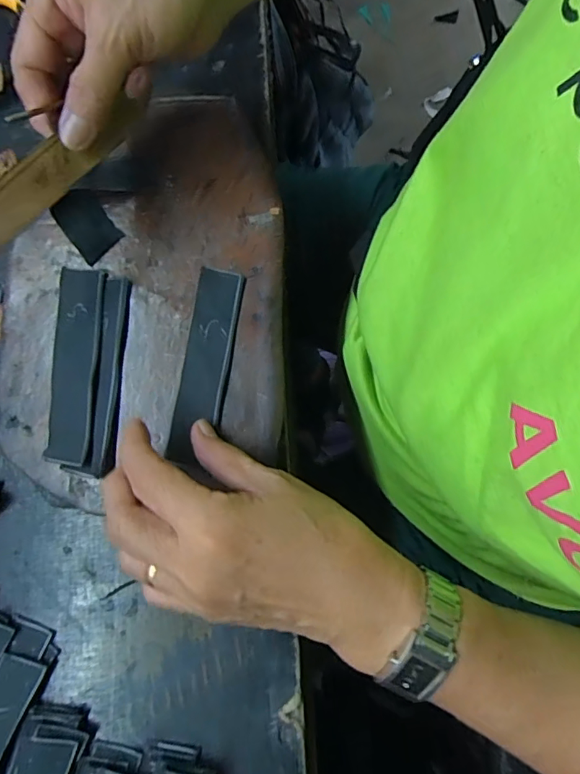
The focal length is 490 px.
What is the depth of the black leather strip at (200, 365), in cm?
28.2
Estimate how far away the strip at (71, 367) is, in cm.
29.0
